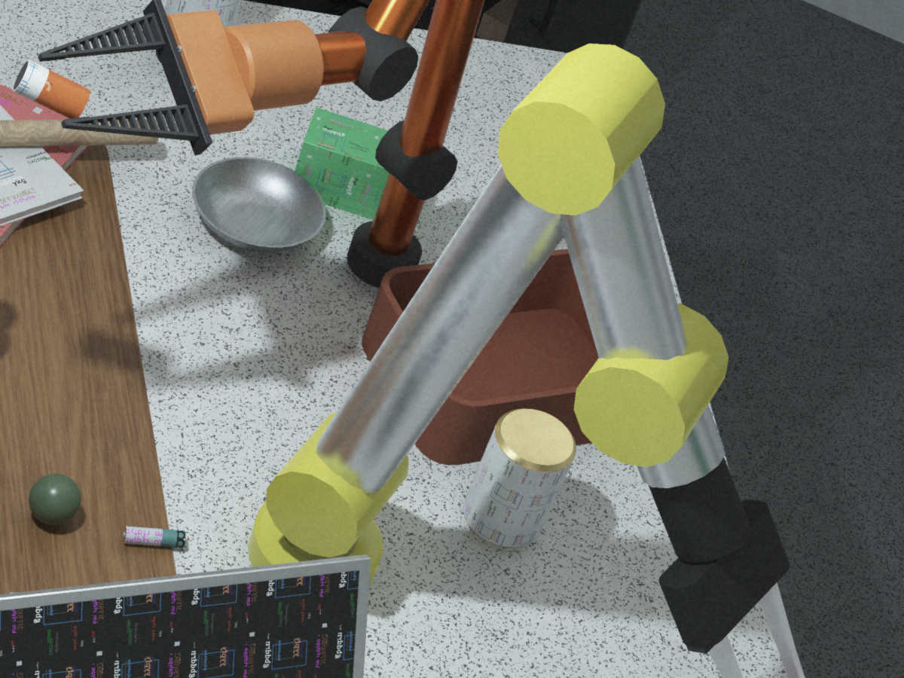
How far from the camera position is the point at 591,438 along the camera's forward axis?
1461mm

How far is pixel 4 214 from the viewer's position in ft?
6.197

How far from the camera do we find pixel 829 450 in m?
3.361

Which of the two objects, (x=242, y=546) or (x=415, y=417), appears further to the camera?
(x=242, y=546)

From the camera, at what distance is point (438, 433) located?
6.008 ft

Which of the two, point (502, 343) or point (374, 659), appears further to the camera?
point (502, 343)

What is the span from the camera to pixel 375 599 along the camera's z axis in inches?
67.53

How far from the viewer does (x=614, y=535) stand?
1.848 meters

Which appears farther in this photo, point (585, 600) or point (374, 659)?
point (585, 600)

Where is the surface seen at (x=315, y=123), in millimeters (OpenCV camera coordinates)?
(-139, -219, 2054)

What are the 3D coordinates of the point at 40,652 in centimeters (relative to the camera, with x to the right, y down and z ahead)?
(-28.6, 21.7, 140.1)

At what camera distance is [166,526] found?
5.602 ft

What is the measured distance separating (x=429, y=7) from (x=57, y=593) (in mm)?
2341

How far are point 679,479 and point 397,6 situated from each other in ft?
1.521

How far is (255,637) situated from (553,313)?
2.202ft

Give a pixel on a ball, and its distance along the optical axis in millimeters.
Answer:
(55, 499), 1646 millimeters

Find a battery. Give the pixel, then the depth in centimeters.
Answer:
[51, 90], 147.3 centimeters

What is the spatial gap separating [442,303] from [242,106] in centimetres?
23.4

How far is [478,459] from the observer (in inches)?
73.47
